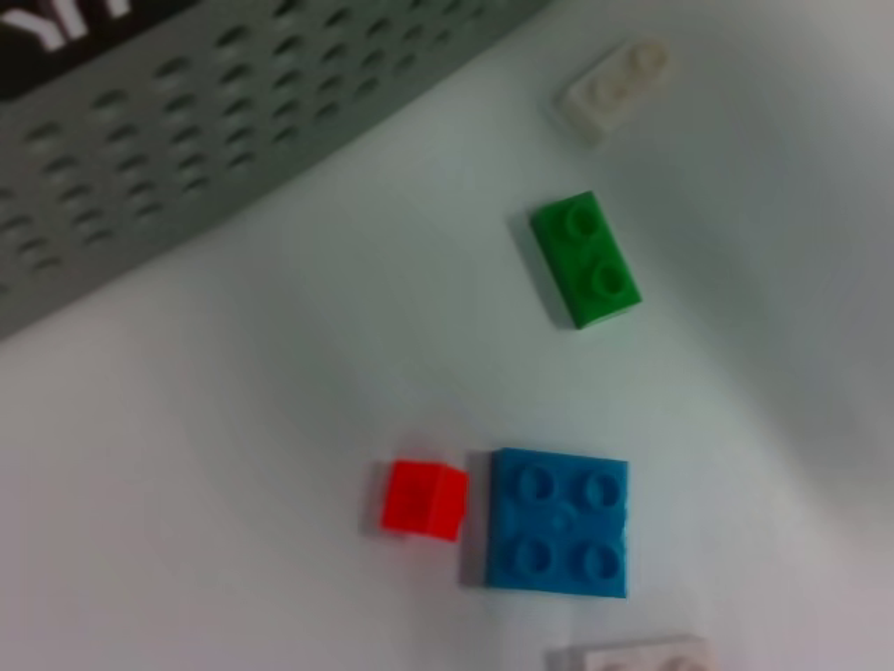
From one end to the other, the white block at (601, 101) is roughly 31mm.
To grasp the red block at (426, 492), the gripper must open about 18mm.
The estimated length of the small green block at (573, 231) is 31mm.
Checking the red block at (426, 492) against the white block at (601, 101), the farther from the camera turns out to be the white block.
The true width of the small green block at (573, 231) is 17mm.
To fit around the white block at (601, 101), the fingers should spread 15mm.
